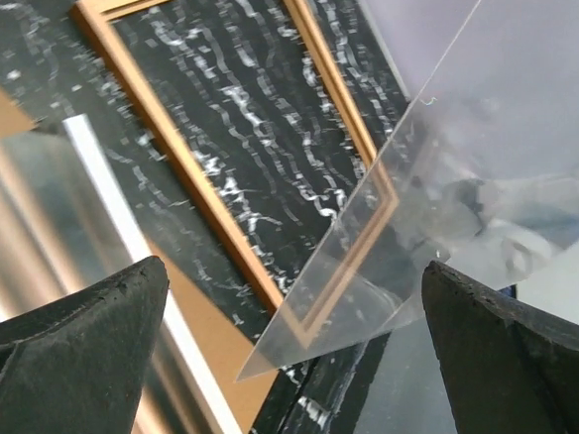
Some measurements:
Q: For the spot at <462, 3> and the spot at <484, 408>, whose distance to the camera is larger?
A: the spot at <484, 408>
B: the spot at <462, 3>
A: B
Q: Find the distance between the spot at <73, 232> and the spot at <206, 216>.
A: 25 cm
B: 44 cm
C: 14 cm
D: 8 cm
A: C
Q: As seen in the photo, which lies farther from the camera: the spot at <73, 232> or the spot at <263, 406>?
A: the spot at <73, 232>
B: the spot at <263, 406>
A: B
Q: The spot at <469, 291> — depth?
A: 21 cm
B: 11 cm
A: B
Q: Where along the depth axis is the spot at <29, 176>, counting from the camera?
A: 22 cm
B: 34 cm
C: 54 cm
A: B
Q: Range to the spot at <206, 216>?
A: 67 cm
B: 47 cm
A: B
